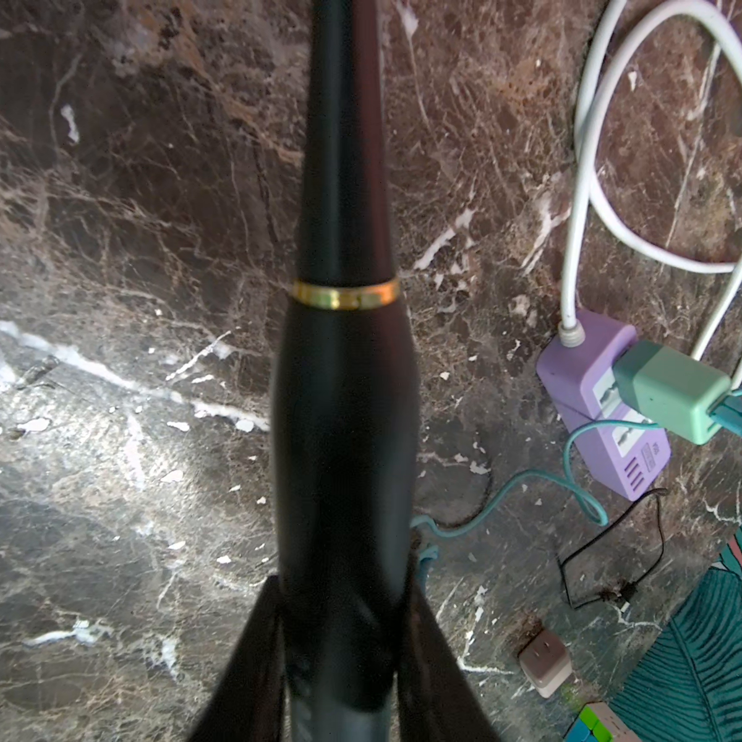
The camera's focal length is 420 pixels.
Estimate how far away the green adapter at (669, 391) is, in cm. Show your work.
Physical size: about 3.8 cm
Endpoints: (654, 421), (687, 356)
Size in pixels = sqrt((687 - 654)^2 + (421 - 356)^2) = 73 px
Distance from the camera = focal length * physical size / size in pixels = 420 * 3.8 / 73 = 21.9 cm
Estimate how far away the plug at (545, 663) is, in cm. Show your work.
Physical size: about 4.5 cm
Endpoints: (529, 680), (564, 644)
Size in pixels = sqrt((564 - 529)^2 + (680 - 644)^2) = 50 px
Distance from the camera = focal length * physical size / size in pixels = 420 * 4.5 / 50 = 37.8 cm
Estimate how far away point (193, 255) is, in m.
0.153
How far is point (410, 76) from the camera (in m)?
0.167
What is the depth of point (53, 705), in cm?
19.0
